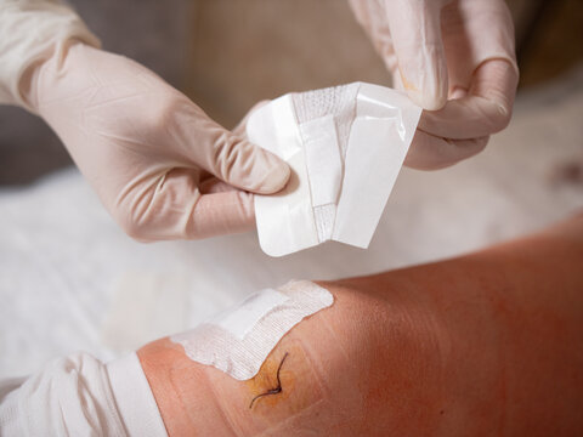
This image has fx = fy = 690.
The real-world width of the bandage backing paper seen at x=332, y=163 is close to 3 in.
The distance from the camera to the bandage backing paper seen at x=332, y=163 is 13 in.
